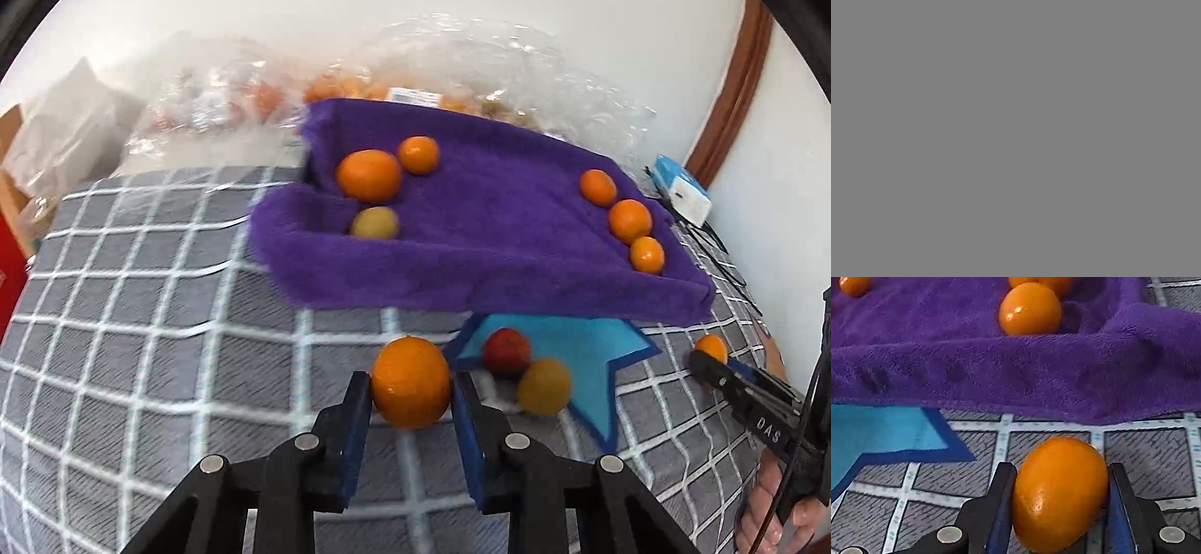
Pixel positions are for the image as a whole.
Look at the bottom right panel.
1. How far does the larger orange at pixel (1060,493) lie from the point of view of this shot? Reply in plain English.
It's about 97 mm away.
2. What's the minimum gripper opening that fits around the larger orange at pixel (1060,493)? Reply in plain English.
29 mm wide.
